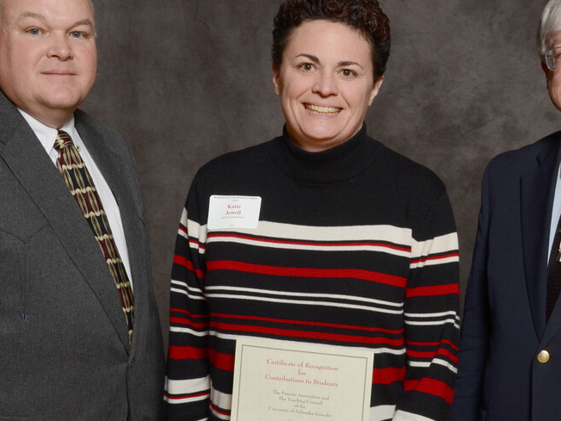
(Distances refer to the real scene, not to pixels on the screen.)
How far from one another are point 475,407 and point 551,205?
55 centimetres

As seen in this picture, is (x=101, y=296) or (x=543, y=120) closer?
(x=101, y=296)

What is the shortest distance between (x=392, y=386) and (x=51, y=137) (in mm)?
1030

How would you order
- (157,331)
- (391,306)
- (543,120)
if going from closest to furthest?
(391,306)
(157,331)
(543,120)

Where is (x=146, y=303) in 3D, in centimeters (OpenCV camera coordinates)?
(-35, 24, 215)

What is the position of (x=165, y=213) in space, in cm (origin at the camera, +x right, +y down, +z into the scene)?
(-66, 2, 480)

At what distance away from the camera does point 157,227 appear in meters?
4.80

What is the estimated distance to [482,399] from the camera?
6.88 ft

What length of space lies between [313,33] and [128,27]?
10.2ft

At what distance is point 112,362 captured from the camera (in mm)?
1980

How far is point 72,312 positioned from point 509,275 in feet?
3.43

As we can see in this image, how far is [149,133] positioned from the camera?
478 centimetres

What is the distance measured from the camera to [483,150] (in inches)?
186

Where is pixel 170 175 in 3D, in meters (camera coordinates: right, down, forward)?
(-0.63, -0.20, 4.78)

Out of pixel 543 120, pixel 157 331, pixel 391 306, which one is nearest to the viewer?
pixel 391 306

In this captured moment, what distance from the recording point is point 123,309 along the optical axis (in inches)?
79.5

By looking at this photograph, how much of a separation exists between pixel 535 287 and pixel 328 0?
823 millimetres

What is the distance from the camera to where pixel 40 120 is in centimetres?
207

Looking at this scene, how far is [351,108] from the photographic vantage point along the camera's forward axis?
1.86 m

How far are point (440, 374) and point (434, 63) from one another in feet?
10.4

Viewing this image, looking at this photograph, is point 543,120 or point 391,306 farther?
point 543,120

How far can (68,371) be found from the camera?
1.91 m

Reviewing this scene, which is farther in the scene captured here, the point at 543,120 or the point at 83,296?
the point at 543,120
